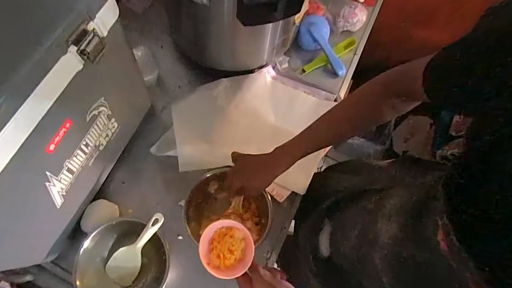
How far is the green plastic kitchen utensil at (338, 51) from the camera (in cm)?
78.2
